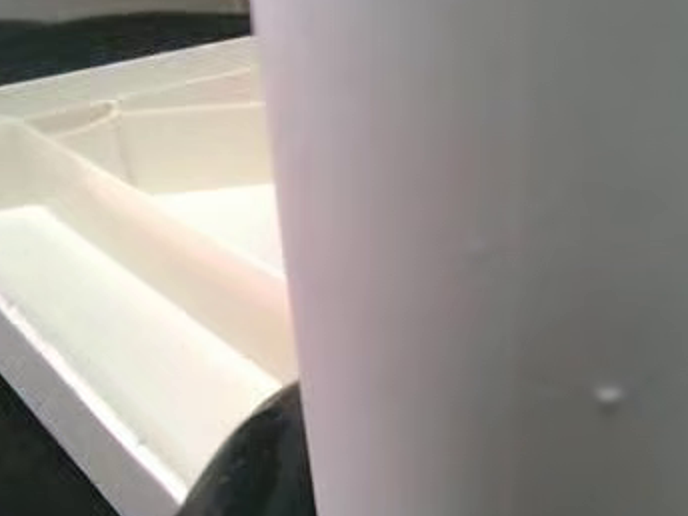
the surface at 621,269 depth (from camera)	4.9 cm.
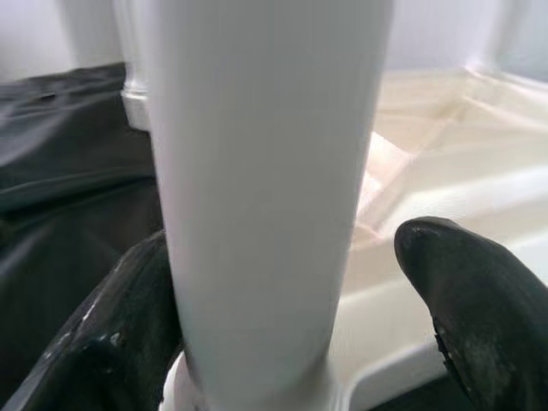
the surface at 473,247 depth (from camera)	7.2 cm.
